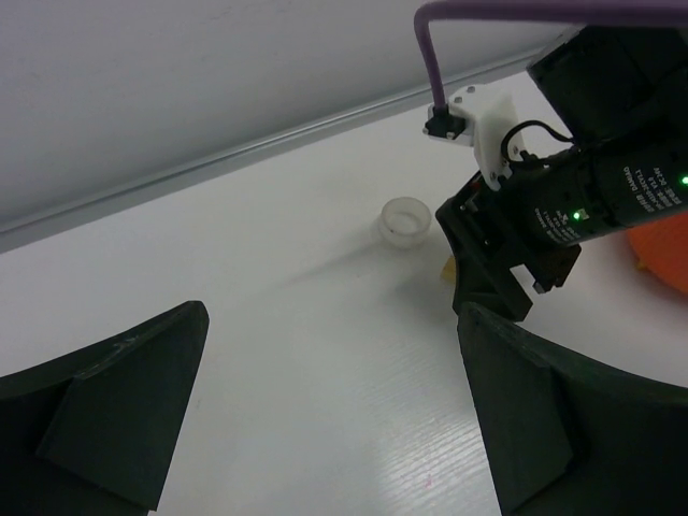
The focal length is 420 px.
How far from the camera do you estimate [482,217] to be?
290 millimetres

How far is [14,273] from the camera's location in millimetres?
404

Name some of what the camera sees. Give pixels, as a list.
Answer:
- ring (404, 223)

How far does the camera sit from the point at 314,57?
491 millimetres

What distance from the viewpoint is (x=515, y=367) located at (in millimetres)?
99

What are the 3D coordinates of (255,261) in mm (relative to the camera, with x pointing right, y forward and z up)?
(-90, 411, 2)

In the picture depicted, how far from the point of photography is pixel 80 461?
8.1 centimetres

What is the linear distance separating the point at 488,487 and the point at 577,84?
27.6 centimetres

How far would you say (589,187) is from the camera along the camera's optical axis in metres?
0.23

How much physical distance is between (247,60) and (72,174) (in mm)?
234

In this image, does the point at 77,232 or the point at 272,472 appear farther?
the point at 77,232

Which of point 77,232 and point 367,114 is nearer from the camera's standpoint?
point 77,232

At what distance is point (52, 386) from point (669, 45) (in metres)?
0.25

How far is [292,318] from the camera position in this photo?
0.38 metres

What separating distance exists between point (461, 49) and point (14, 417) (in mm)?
641

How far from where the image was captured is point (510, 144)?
0.949 ft

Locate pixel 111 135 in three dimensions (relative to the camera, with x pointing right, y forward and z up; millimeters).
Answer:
(-257, 454, 139)
